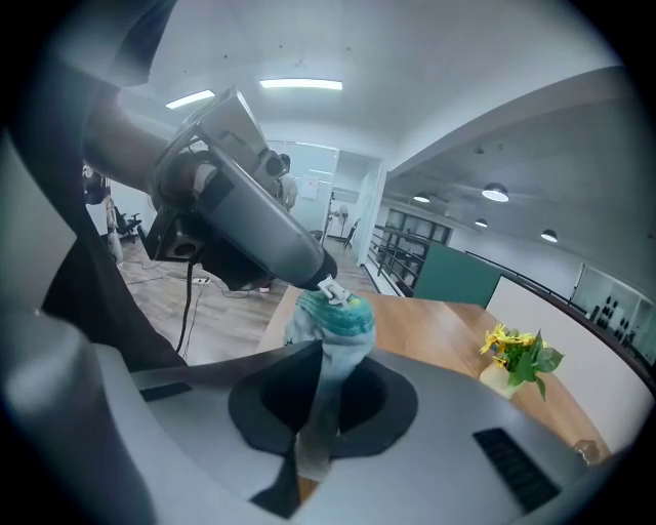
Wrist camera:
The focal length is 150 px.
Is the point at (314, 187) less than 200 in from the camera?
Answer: Yes
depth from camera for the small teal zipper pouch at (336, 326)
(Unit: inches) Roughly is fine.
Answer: I'd estimate 4 in.
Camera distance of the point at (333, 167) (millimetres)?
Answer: Approximately 2840 mm.
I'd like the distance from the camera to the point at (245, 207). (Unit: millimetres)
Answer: That's 64 mm.
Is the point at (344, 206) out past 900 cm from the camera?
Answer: No
